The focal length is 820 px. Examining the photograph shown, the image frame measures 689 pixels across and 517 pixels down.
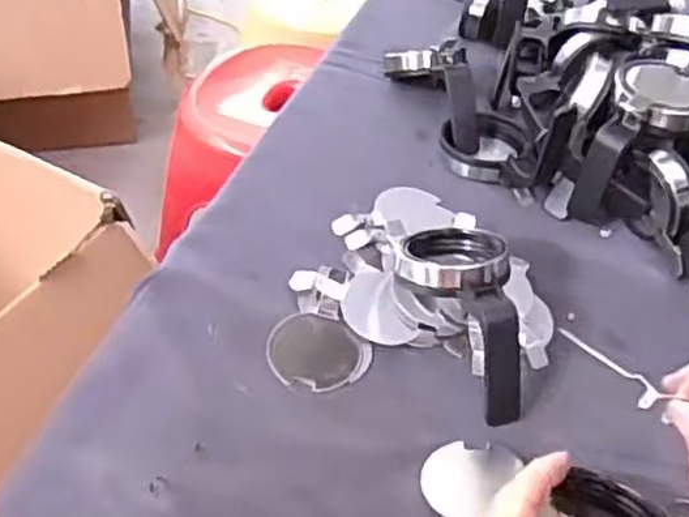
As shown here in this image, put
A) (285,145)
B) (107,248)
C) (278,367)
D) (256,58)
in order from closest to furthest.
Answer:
1. (278,367)
2. (285,145)
3. (107,248)
4. (256,58)

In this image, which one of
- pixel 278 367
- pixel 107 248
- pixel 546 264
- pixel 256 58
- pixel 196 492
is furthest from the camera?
pixel 256 58

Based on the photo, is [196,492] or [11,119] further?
[11,119]

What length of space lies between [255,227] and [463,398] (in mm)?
195

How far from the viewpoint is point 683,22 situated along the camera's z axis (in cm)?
63.6

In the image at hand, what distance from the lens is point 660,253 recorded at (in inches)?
23.11

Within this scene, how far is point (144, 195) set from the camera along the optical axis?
4.287 feet

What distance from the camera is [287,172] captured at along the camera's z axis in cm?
62.5

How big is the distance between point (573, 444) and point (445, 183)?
0.789 feet

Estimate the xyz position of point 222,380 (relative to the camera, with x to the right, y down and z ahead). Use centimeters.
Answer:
(-7.1, 7.1, 47.9)

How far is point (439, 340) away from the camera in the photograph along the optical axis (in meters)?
0.515

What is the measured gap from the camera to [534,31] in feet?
2.292

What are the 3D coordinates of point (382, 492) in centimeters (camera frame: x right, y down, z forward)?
(2.1, 12.6, 44.1)

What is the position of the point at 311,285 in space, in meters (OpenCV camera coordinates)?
(-0.022, 0.017, 0.529)

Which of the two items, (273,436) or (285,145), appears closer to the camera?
(273,436)

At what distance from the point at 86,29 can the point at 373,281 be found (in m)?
0.821

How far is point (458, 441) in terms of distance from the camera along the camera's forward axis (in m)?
0.462

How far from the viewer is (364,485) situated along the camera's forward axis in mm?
444

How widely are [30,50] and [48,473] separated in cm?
93.9

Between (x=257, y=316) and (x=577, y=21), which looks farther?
(x=577, y=21)

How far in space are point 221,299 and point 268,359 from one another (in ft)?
0.176

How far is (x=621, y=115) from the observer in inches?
22.12

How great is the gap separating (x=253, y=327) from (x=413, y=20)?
16.79 inches
